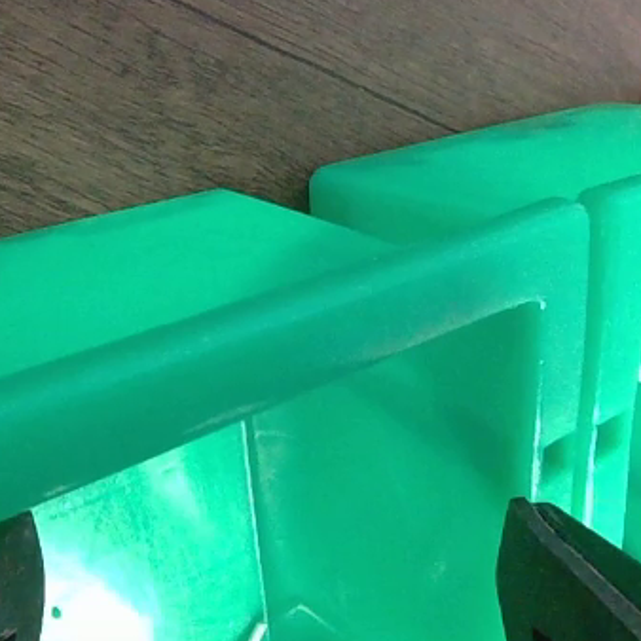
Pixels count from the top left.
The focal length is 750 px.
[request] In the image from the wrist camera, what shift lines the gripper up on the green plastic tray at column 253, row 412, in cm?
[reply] 0.2 cm left and 3.0 cm up should do it.
